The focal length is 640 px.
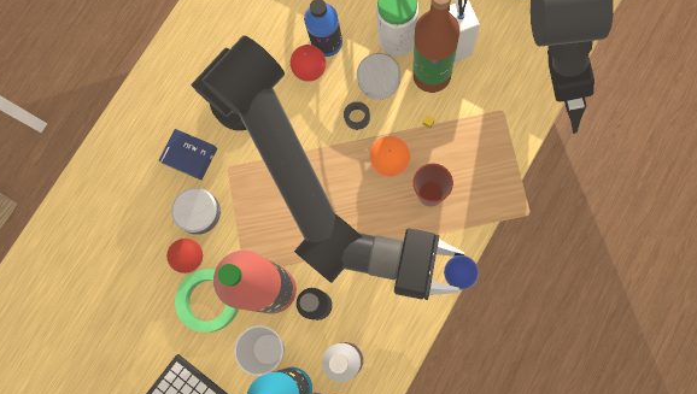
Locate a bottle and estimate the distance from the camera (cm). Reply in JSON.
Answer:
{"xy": [323, 27], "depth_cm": 117.2}

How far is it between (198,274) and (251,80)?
42.1 cm

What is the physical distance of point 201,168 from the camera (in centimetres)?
122.2

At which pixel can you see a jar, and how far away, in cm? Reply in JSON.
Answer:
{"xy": [397, 19], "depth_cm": 112.7}

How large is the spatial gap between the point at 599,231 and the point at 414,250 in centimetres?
126.2

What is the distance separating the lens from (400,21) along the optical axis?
1.128 m

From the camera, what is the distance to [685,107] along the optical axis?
214.0cm

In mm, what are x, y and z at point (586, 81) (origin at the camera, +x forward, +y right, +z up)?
(898, 339, 165)

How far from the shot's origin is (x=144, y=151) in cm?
126.7

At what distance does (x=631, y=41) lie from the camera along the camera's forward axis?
86.82 inches

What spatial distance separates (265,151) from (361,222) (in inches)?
11.52

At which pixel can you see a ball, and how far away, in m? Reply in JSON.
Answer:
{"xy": [461, 271], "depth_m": 1.013}

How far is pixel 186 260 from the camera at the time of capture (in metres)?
1.157

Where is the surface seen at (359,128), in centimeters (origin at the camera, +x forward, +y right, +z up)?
(123.4, 2.2, 13.2)

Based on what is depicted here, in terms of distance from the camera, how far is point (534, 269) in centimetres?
206.8

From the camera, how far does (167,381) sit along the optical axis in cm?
115.6
